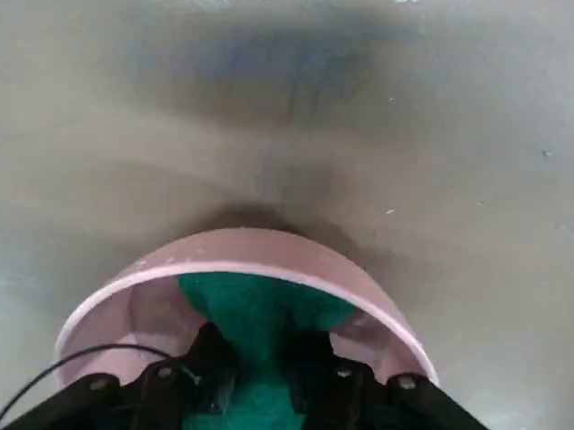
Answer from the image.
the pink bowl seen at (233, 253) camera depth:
9.8 centimeters
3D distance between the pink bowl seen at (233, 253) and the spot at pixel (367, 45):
7.9 centimeters
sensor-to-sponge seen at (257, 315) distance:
12.3 centimeters
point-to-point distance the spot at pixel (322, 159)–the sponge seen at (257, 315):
6.2 centimeters
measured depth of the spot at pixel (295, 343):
12.4 centimeters
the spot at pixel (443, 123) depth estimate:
12.4 centimeters
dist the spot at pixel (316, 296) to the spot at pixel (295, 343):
1.8 centimeters
